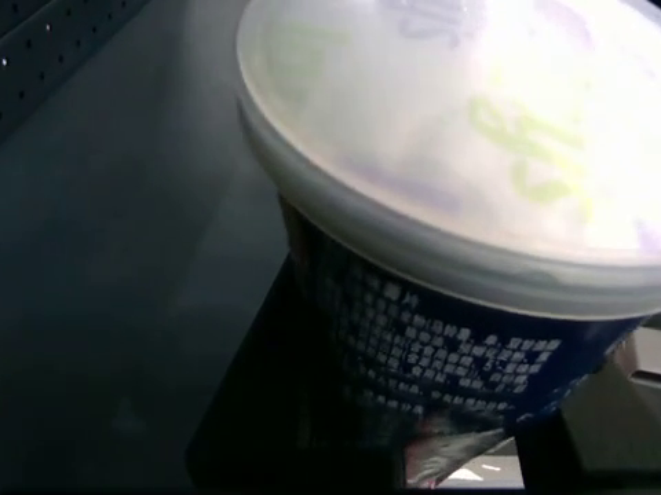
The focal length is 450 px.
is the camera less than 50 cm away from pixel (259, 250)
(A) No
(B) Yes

(B) Yes

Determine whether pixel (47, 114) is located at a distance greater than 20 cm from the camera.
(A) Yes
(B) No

(A) Yes

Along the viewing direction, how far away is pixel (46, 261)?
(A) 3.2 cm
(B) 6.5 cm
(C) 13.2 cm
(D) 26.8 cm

(D) 26.8 cm

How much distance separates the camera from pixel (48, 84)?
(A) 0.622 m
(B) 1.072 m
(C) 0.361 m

(C) 0.361 m

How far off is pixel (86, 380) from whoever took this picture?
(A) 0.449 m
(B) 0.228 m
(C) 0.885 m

(B) 0.228 m

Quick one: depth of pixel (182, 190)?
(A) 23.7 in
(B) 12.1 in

(B) 12.1 in

